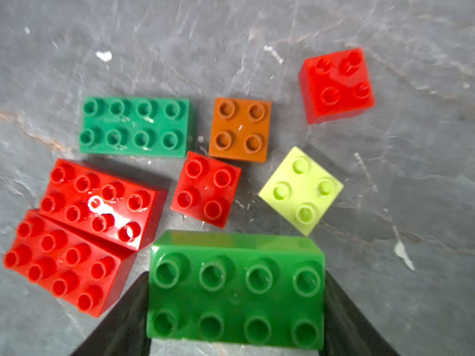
- width of the small red brick at (207, 189) in scene: 3.1 cm
- viewer distance to the small red brick at (207, 189): 12.3 cm
- the long green brick at (235, 297)–the small red brick at (207, 189) distance: 5.5 cm
